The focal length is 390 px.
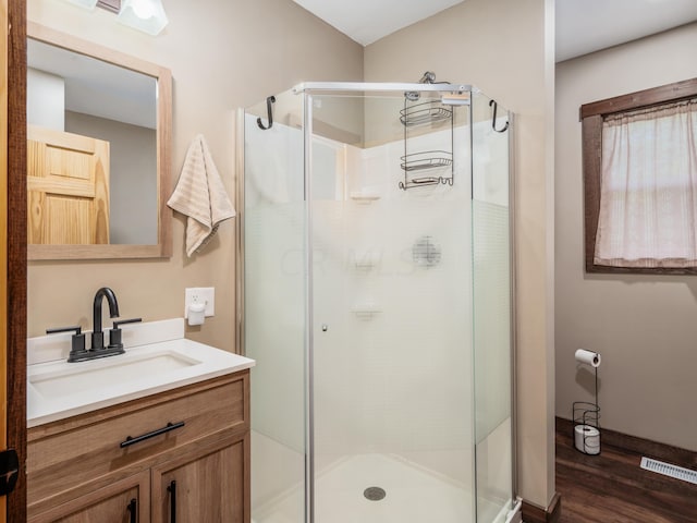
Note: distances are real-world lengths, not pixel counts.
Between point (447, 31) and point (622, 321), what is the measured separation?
2.11 m

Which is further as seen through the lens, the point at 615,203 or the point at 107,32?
the point at 615,203

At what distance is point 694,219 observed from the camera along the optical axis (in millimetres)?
2260

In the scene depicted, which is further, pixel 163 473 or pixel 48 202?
pixel 48 202

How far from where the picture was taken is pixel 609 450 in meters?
2.54

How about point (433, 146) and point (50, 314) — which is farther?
point (433, 146)

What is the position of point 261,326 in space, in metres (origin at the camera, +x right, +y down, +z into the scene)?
(-0.39, 0.29, 1.79)

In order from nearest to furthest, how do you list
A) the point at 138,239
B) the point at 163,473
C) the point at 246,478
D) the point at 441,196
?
1. the point at 163,473
2. the point at 246,478
3. the point at 138,239
4. the point at 441,196

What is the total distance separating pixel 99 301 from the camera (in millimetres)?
1338

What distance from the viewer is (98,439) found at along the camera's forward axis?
947mm

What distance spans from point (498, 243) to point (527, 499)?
1248 millimetres

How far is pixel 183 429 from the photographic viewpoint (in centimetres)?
111

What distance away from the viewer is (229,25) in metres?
1.81

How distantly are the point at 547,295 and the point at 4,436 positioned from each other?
1.94 metres

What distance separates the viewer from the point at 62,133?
1.34 metres

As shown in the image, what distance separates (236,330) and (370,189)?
912 millimetres

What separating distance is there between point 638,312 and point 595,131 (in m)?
1.20

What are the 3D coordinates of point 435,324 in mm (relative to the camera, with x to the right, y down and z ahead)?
(421, 304, 1911)

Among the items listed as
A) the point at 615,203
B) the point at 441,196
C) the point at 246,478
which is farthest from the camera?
the point at 615,203

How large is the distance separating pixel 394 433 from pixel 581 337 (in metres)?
1.61

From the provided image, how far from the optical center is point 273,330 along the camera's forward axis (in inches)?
68.9

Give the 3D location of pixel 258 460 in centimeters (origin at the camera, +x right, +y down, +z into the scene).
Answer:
(-39, 86, 171)

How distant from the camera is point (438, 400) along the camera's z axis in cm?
194
